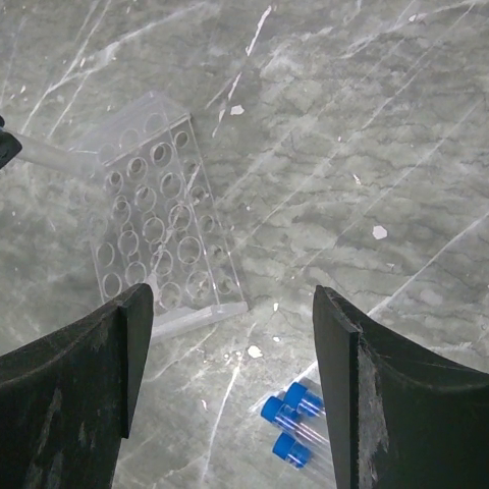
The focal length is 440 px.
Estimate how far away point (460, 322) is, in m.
0.202
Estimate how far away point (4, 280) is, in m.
0.351
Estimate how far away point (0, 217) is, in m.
0.359
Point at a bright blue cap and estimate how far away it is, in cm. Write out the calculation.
Position in the image: (287, 448)
Edge pixels: (276, 440), (307, 461)
Apparent size = √((307 - 276)² + (461 - 440)²) = 37 px
Physical size ≈ 1.9 cm
Distance = focal length · physical size / apparent size = 440 · 1.9 / 37 = 22.6 cm
